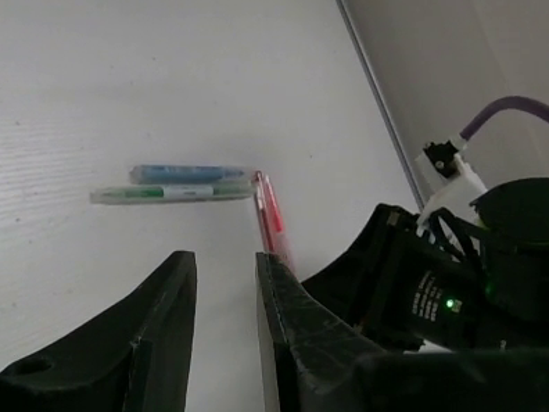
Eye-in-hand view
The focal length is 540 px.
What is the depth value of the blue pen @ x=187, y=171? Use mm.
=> 411
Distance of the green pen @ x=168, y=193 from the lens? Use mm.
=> 394
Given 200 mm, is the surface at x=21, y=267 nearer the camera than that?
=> no
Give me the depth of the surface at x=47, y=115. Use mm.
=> 350
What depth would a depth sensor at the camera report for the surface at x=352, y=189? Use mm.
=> 587
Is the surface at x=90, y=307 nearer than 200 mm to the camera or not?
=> no
